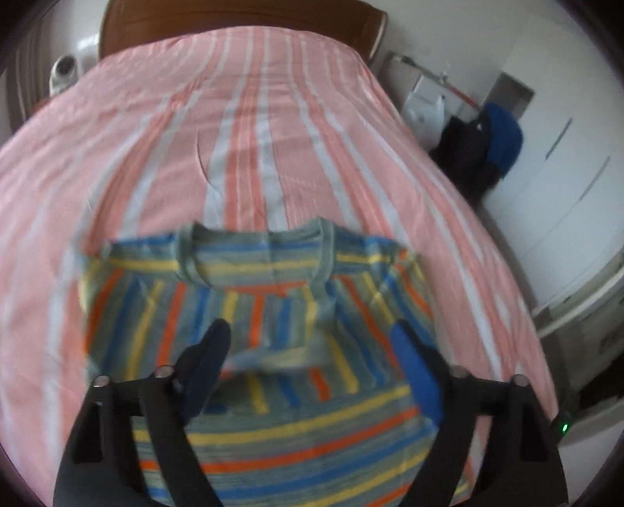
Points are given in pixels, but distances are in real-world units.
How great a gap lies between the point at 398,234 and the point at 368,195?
0.086 metres

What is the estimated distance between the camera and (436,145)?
1379 millimetres

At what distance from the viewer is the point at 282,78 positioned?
720 mm

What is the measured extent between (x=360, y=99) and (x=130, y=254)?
0.969 meters

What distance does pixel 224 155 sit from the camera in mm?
341

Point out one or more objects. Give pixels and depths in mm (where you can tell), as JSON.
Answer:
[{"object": "striped shirt", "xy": [272, 312], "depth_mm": 222}, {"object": "headboard", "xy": [233, 15]}, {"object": "bed", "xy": [242, 129], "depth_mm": 407}]

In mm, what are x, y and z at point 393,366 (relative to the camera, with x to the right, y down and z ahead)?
(86, 110, 220)

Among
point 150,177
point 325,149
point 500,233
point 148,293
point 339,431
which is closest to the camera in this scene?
point 339,431

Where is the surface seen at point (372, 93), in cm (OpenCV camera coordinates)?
(29.3, -77.1, 91.0)

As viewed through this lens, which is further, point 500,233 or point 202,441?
point 500,233

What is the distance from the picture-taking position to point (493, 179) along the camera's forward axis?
57.85 inches

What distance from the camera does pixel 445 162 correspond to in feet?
4.801

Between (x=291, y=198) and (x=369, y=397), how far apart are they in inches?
10.26

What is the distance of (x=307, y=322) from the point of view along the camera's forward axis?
0.741 feet

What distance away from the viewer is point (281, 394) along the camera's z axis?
0.178m

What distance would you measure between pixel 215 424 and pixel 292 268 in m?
0.172

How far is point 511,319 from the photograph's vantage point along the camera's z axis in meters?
0.318

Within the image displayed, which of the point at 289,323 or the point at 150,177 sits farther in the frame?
the point at 150,177
